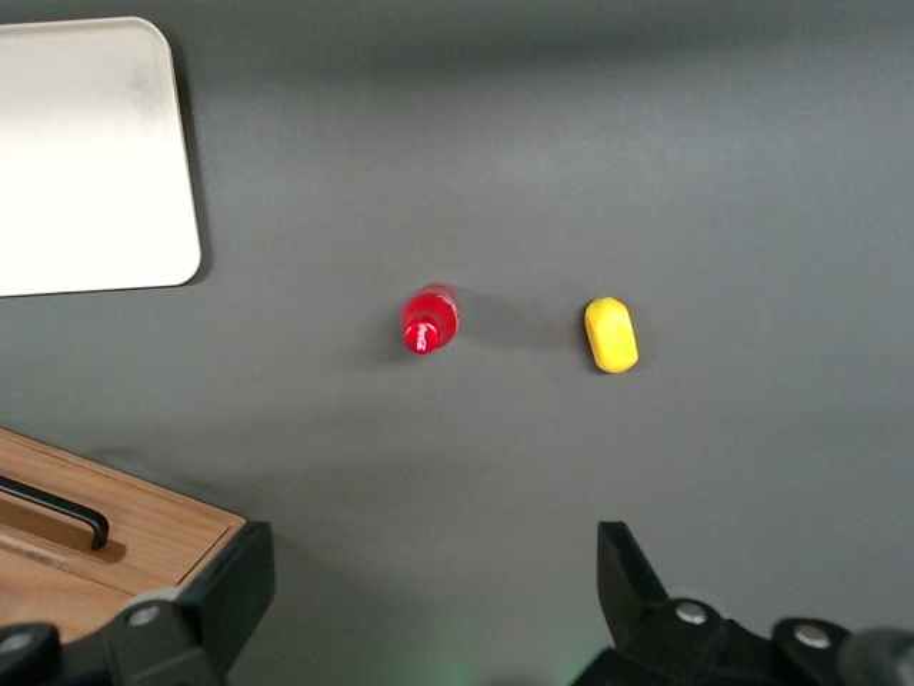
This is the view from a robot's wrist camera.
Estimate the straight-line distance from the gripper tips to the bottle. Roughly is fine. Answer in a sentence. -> I estimate 0.36 m.
